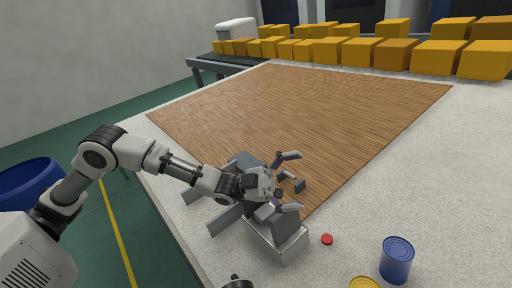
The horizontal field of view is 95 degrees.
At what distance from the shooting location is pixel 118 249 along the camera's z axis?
73.60 inches

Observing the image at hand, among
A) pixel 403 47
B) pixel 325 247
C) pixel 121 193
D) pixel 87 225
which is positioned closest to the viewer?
pixel 325 247

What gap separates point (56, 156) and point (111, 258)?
263.7 cm

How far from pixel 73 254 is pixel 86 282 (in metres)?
0.370

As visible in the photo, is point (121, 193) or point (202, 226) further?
point (121, 193)

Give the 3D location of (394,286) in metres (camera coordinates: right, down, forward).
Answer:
(0.351, 0.361, 0.602)

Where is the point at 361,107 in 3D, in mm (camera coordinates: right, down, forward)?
(610, -211, 1373)

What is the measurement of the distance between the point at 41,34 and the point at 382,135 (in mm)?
5611

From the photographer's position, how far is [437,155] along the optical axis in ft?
3.133

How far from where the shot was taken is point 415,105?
50.35 inches

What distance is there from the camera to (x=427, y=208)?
0.767 m

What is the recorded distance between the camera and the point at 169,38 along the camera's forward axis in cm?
542.7

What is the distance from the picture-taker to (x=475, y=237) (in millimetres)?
664

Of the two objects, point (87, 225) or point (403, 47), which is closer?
point (403, 47)

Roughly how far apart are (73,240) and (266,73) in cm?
225.8

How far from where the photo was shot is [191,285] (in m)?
1.517

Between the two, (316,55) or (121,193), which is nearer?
(316,55)

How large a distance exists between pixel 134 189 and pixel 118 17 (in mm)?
4019

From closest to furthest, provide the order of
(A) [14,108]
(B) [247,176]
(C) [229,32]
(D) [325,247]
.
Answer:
(B) [247,176]
(D) [325,247]
(C) [229,32]
(A) [14,108]

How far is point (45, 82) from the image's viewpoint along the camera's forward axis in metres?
4.378

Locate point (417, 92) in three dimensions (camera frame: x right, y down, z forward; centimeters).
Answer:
(94.7, -30.2, 139.4)

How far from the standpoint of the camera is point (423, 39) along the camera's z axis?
2288 mm

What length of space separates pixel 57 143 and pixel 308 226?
4714mm
